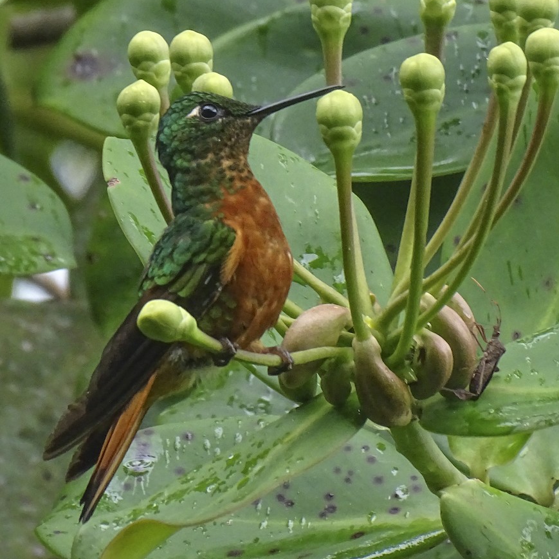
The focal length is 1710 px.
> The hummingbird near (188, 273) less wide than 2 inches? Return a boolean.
True
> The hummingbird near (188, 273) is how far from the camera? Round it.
12 inches
